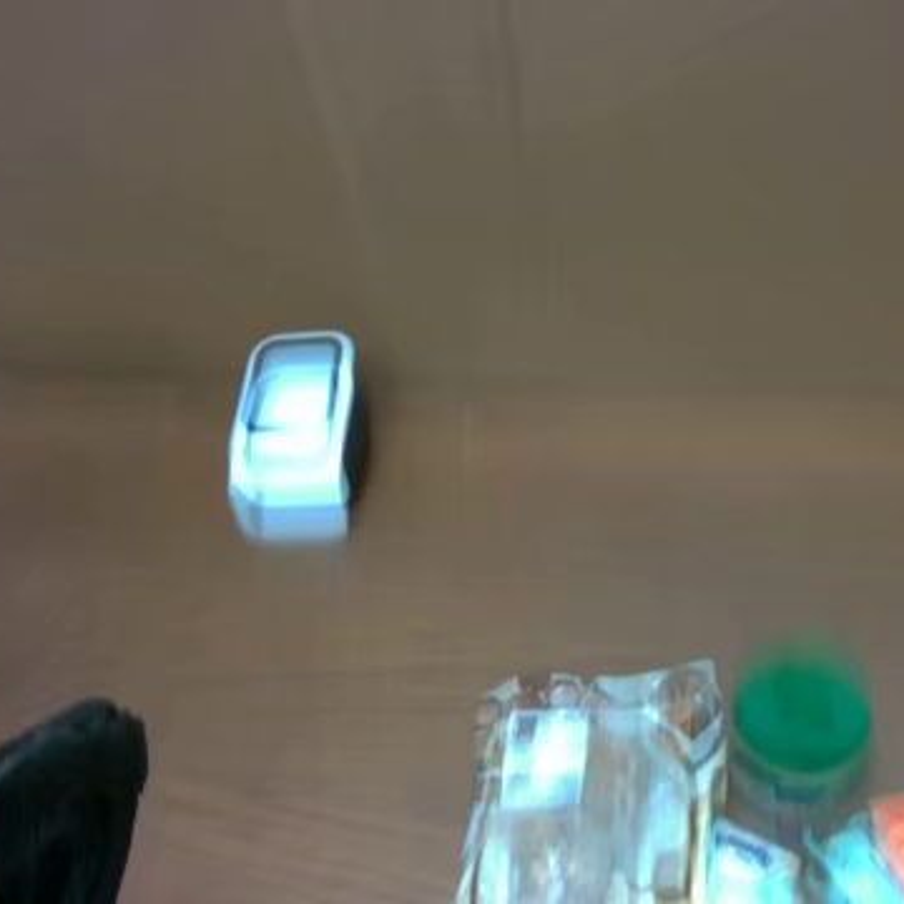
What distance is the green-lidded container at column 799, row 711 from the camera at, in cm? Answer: 38.8
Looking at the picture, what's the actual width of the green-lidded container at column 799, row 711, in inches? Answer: 2.5
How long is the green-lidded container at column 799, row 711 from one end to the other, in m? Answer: 0.096
